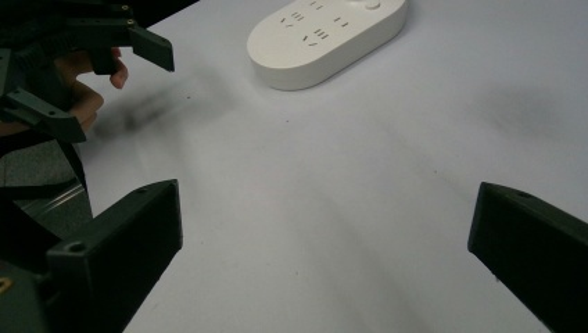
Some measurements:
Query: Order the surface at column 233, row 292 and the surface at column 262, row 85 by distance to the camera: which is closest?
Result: the surface at column 233, row 292
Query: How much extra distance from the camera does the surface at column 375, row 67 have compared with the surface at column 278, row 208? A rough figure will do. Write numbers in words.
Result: six centimetres
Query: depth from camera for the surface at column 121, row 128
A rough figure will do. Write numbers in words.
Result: thirty-four centimetres
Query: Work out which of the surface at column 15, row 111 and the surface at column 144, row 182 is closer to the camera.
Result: the surface at column 15, row 111
